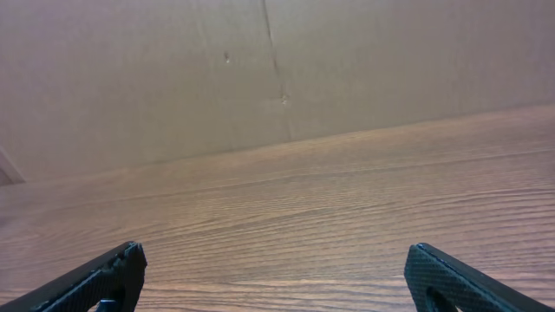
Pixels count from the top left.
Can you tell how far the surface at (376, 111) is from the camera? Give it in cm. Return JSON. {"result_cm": 59}
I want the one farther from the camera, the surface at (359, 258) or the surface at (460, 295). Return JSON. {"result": "surface at (359, 258)"}
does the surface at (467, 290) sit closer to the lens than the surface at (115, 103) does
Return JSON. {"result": true}
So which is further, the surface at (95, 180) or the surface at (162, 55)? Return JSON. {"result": "surface at (95, 180)"}
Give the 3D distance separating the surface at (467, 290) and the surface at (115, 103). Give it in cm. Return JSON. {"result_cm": 76}
